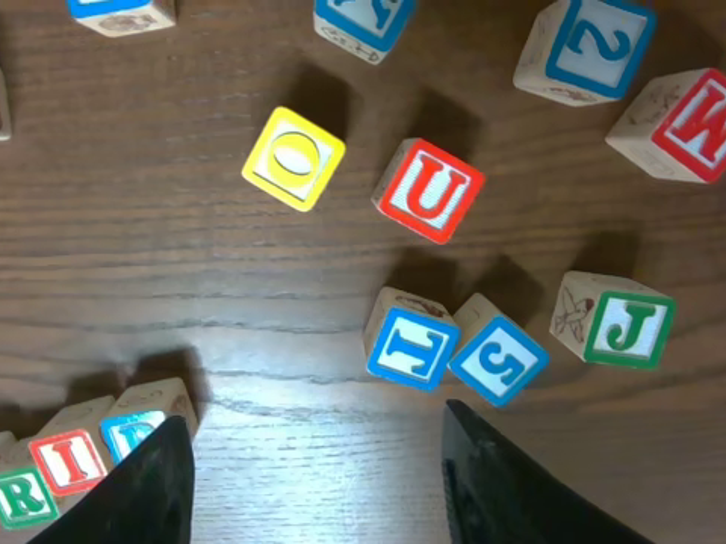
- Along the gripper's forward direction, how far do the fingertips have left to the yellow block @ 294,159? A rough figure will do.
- approximately 0.11 metres
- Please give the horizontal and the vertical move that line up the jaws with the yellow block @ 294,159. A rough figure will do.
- left by 0.00 metres; up by 0.03 metres
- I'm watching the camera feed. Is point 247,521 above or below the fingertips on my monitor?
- below
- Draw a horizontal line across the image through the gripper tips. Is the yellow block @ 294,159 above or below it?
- above
